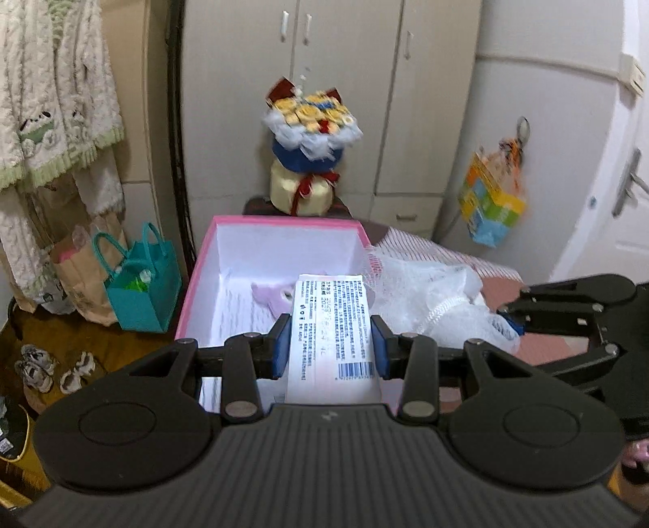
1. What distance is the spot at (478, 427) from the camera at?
It's roughly 2.0 inches from the lens.
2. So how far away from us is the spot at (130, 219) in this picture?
I'd say 42.6 inches.
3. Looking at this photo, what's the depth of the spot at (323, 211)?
Looks like 36.7 inches.
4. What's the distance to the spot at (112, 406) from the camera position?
Around 2.0 inches.
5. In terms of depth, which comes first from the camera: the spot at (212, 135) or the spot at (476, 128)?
The spot at (212, 135) is the nearer one.
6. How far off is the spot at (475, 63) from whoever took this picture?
It's about 38.6 inches away.
